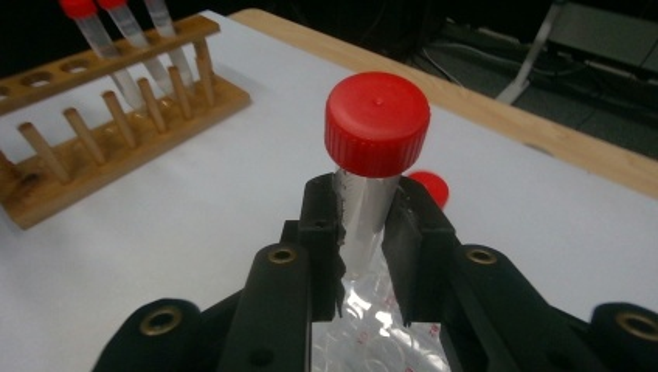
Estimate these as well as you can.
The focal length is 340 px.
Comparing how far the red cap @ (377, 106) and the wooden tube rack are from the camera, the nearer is the red cap.
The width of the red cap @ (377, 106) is 1.6 cm.
